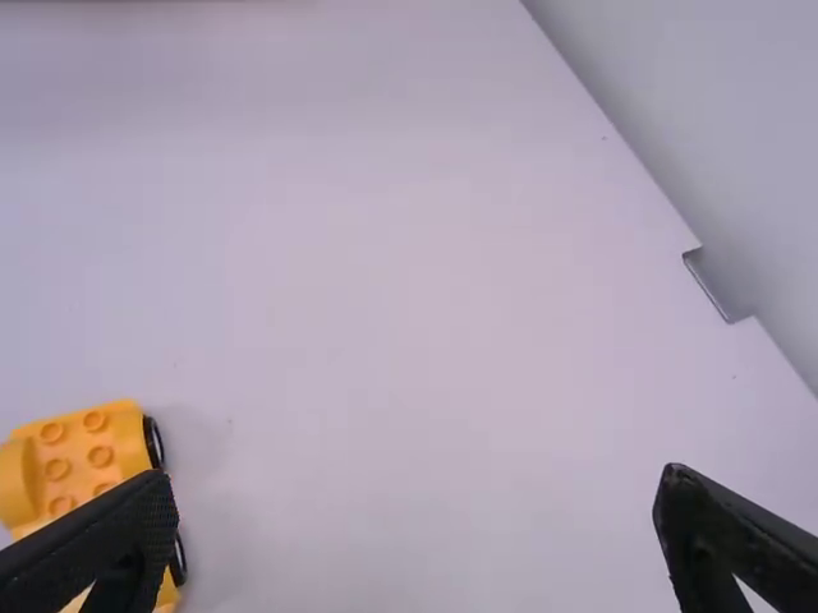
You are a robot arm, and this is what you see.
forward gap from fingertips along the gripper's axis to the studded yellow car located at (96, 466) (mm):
87
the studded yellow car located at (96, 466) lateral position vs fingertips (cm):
left 13.2
